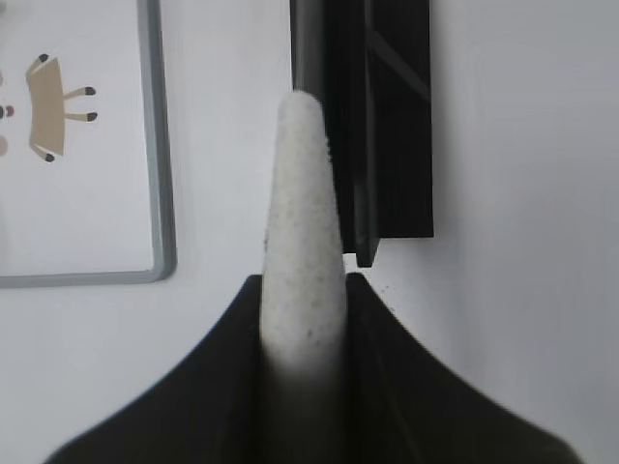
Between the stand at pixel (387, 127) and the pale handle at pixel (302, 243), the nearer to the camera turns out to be the pale handle.
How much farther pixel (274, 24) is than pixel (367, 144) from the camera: 120 mm.
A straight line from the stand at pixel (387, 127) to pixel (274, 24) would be 92 mm long.
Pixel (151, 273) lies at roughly 298 mm from the camera.
